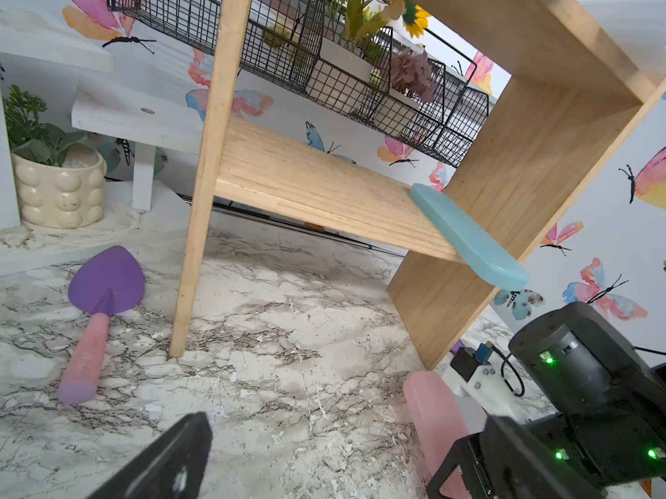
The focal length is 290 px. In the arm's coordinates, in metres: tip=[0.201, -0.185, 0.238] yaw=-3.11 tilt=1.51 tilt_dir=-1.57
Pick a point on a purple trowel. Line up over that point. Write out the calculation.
Purple trowel: pixel (107, 284)
Going straight down, the gripper lands: below the image
Gap right in the image ≈ -0.218 m
Gap up in the image ≈ 0.239 m
Image right, in the arm's axes = (cos(yaw), sin(yaw)) = (cos(-3.11), sin(-3.11)) = (-1.000, -0.032)
Image up, in the arm's axes = (-sin(yaw), cos(yaw)) = (0.032, -1.000)
Move = gap right · image right + gap up · image up = -0.218 · (-1.000, -0.032) + 0.239 · (0.032, -1.000) = (0.226, -0.232) m
Goal = tip + move = (0.201, -0.185) + (0.226, -0.232) = (0.427, -0.417) m
Length of the move = √(0.226² + (-0.232)²) = 0.324 m
Lined up already (within 0.02 m)? 0.324 ≥ 0.02, so no
